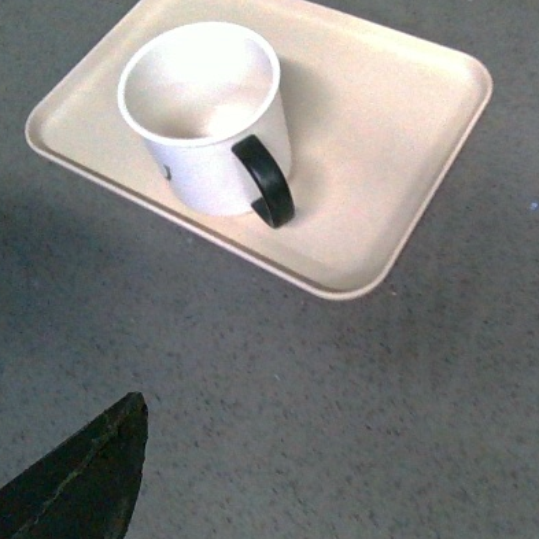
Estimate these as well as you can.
Question: how much to nudge the hand left or right for the handle at (276, 207)
(Unit: centimetres) Format: JSON Count right as positive.
Answer: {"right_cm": -3.9}

Question: how much to nudge the hand left or right for the mug at (199, 89)
(Unit: centimetres) Format: JSON Positive means right.
Answer: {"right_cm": -9.6}

Question: What vertical correction in the tool frame aligns the tool tip with the mug at (199, 89)? (Unit: centimetres) Format: JSON Use signs: + is up.
Answer: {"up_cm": 0.3}

